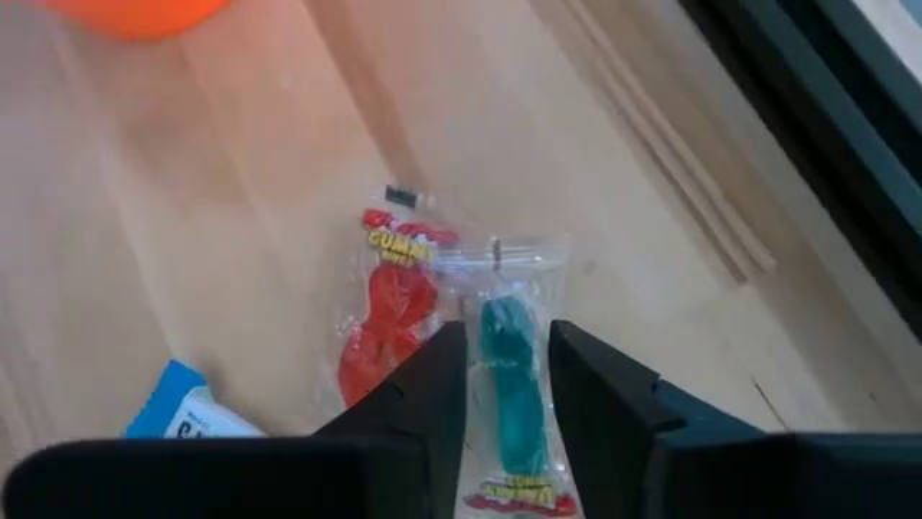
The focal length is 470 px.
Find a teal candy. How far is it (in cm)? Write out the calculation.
Location: (507, 325)
Edges: (504, 297), (520, 475)
Size in pixels = √((520 - 504)² + (475 - 297)²) = 179 px
Actual size ≈ 4.5 cm
Distance = focal length · actual size / size in pixels = 470 · 4.5 / 179 = 11.8 cm
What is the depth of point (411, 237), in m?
0.131
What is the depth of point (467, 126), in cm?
13.5
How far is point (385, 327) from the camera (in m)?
0.127
